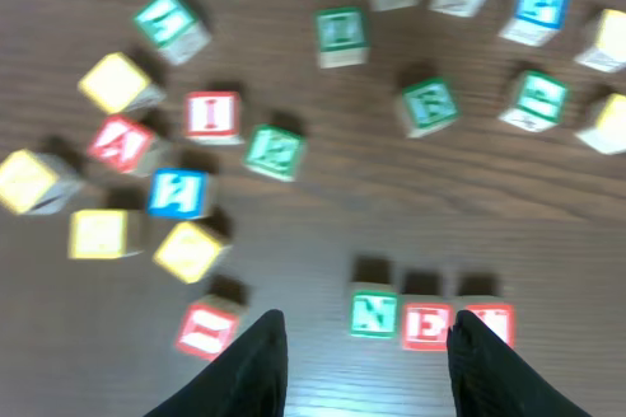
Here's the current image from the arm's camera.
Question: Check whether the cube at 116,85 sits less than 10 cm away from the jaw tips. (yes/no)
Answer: No

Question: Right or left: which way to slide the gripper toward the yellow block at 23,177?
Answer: left

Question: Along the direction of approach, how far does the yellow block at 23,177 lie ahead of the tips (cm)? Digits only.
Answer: 16.2

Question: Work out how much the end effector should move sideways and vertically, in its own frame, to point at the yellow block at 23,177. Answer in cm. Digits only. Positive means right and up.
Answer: -21.3, -3.4

